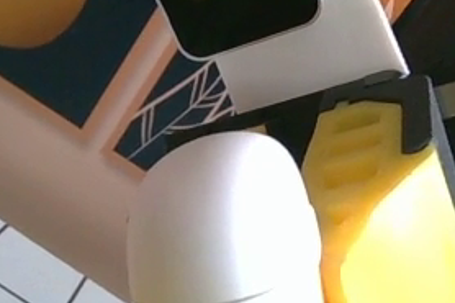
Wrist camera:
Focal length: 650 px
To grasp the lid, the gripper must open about 0.9 inches.
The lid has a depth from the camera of 3.0 inches.
